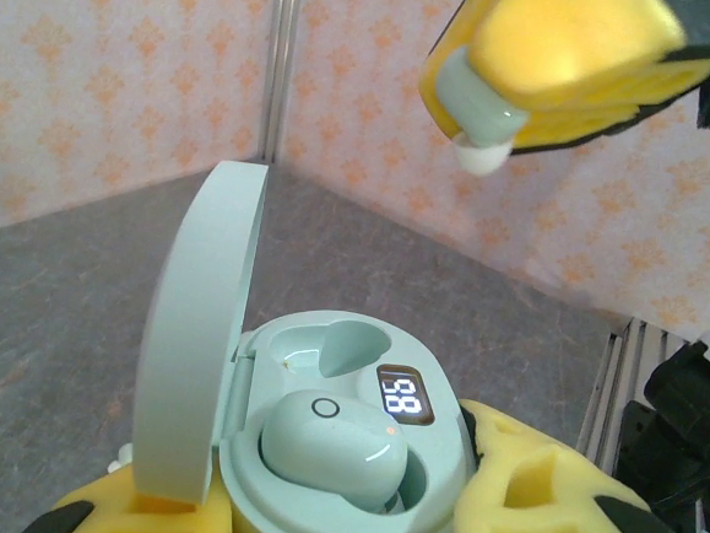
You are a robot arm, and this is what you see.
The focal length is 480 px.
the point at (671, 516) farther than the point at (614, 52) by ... 36.0cm
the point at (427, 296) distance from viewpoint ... 67.8cm
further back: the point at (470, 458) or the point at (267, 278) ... the point at (267, 278)
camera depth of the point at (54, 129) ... 62.0cm
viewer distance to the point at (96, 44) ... 62.1cm
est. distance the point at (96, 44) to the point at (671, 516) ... 83.9cm
